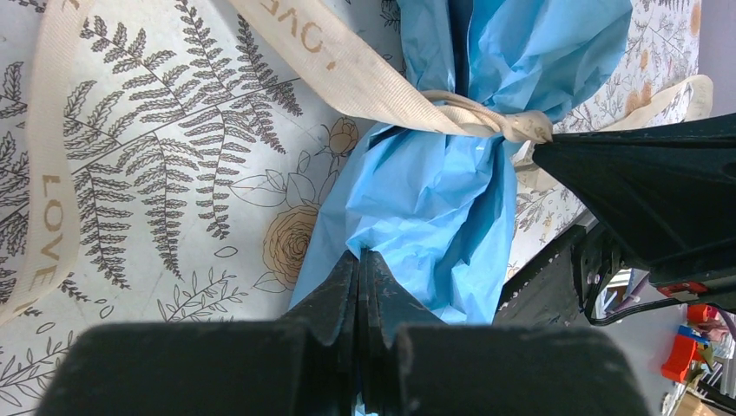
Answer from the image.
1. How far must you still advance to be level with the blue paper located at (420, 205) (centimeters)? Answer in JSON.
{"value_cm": 1.9}
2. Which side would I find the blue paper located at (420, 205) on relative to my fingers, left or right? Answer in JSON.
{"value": "right"}
